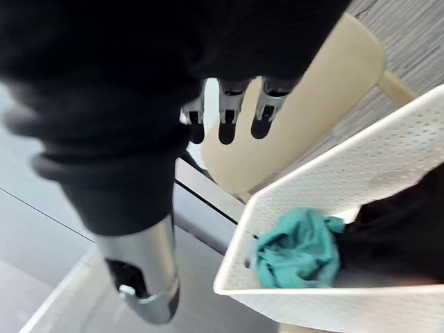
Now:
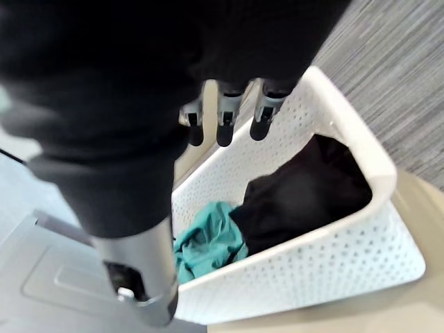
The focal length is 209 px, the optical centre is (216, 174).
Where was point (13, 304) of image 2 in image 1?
hidden
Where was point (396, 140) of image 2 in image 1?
out of view
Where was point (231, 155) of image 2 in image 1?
[330, 164]
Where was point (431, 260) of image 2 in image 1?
out of view
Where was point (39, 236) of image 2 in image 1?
hidden
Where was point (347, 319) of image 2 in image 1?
out of view
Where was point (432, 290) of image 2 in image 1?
out of view
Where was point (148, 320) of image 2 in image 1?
on the gripper
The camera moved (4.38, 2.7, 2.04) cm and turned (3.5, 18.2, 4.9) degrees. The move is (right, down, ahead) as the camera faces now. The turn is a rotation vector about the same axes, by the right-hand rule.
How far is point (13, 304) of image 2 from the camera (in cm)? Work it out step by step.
Match in image 1: hidden, so can't triangulate
Depth by eye ≈ 37.9 cm
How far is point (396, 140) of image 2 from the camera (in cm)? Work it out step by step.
Match in image 1: out of view, so can't triangulate
Depth by eye ≈ 68.9 cm
